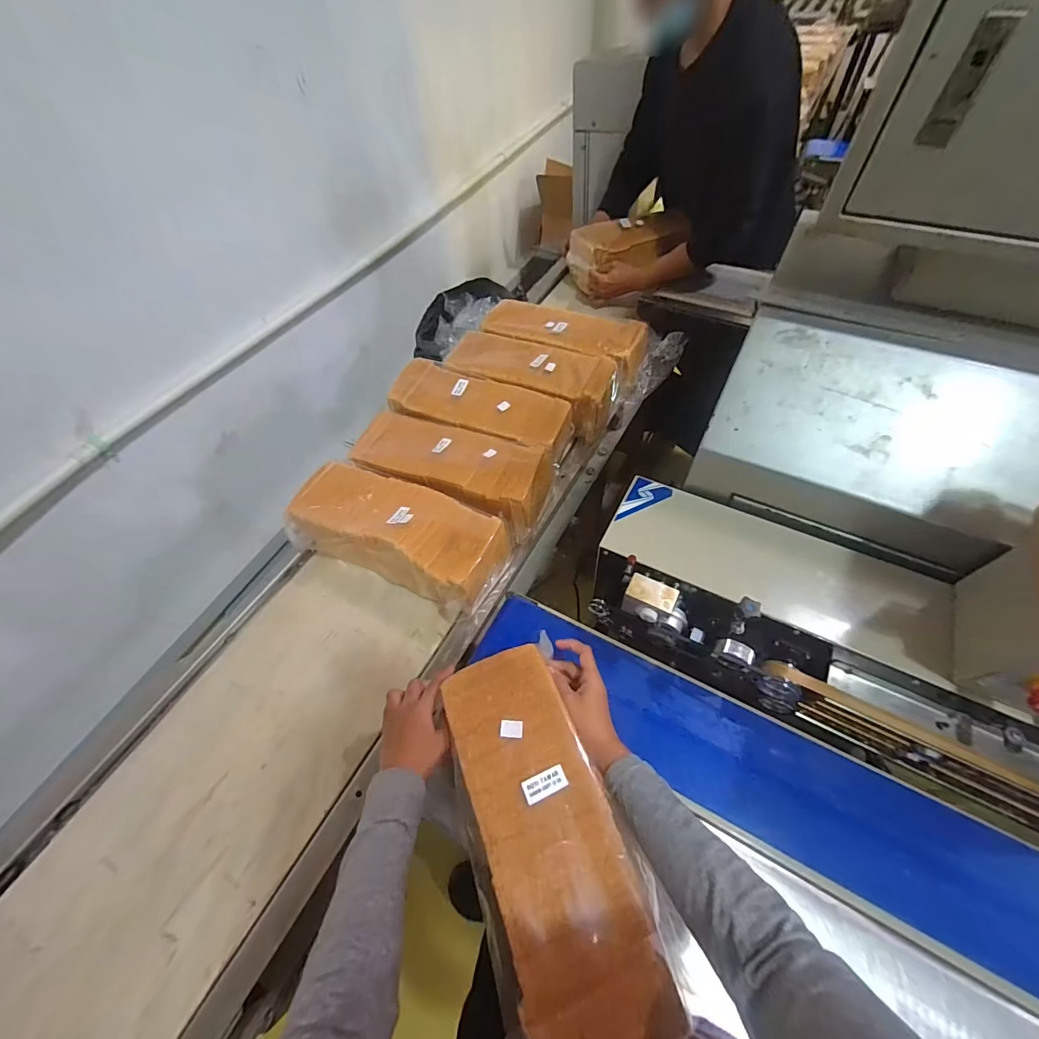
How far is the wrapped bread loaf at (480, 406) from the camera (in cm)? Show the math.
Edges: (397, 378), (572, 437)
True span ≈ 36.6 cm
Span in pixels = √((572 − 397)² + (437 − 378)²) = 185 px
Focal length ≈ 440 px
Distance from the camera = focal length × true span / span in pixels = 440 × 36.6 / 185 = 87.0 cm
